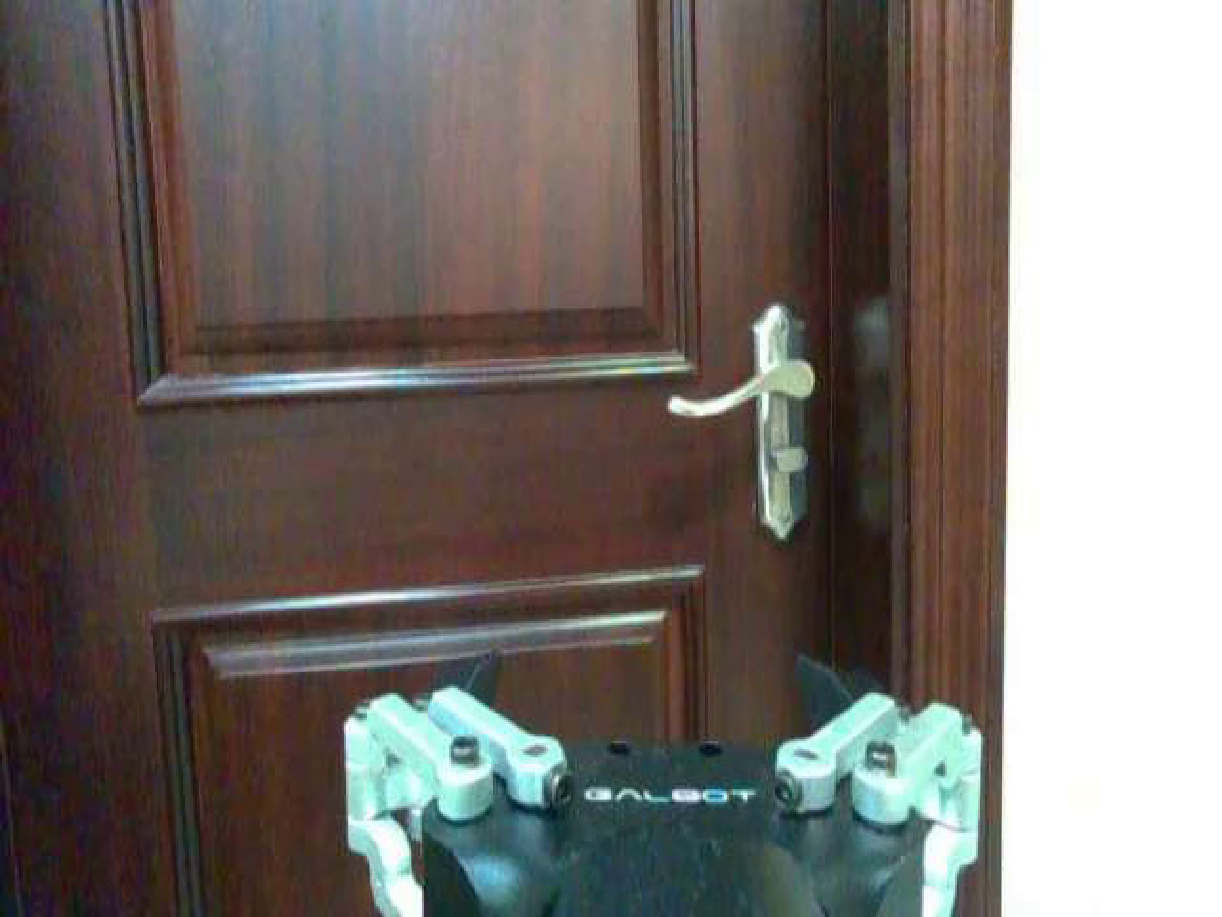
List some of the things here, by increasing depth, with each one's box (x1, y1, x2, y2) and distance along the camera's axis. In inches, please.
1. silver metal door handle: [668, 304, 815, 541], 19.4 in
2. brown wooden door: [0, 0, 829, 915], 20.0 in

